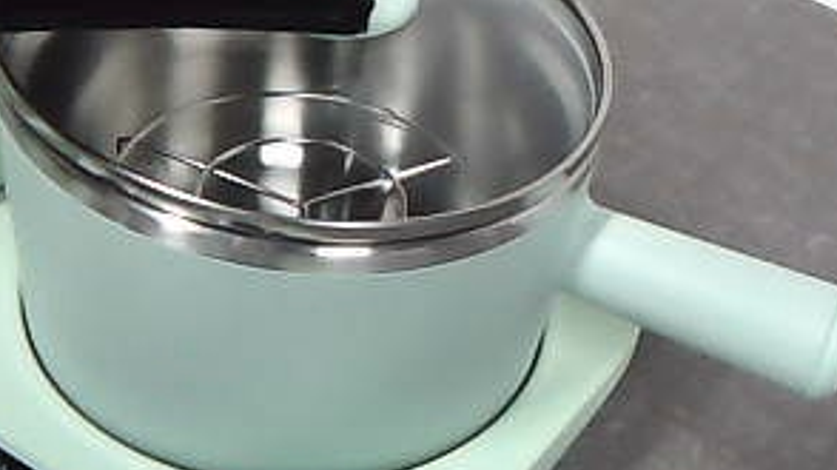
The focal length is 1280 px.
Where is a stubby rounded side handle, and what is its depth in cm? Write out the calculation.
Pixel: (778, 326)
Edges: (694, 345), (731, 253)
Apparent size = sqrt((731 - 694)**2 + (345 - 253)**2) = 99 px
Actual size ~ 2.7 cm
Depth = focal length * actual size / apparent size = 1280 * 2.7 / 99 = 34.9 cm
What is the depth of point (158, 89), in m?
0.363
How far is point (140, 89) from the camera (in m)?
0.359
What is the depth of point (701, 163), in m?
0.581
